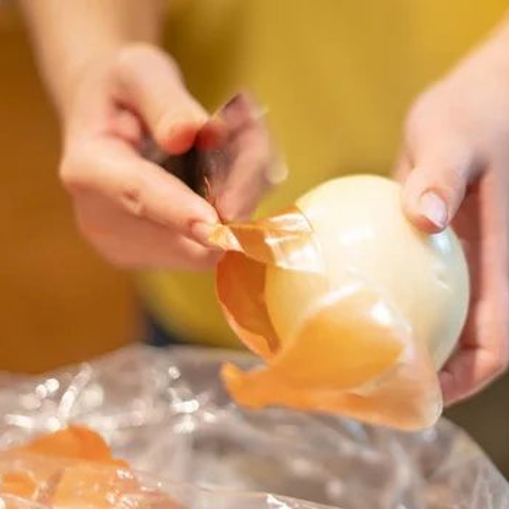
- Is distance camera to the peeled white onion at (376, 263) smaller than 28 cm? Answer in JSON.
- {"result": false}
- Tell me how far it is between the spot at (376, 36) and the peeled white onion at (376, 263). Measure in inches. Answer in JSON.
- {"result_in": 9.9}
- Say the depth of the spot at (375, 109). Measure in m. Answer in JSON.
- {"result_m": 0.765}
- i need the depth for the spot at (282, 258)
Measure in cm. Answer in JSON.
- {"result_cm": 53.0}
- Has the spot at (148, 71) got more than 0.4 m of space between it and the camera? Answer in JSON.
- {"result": true}
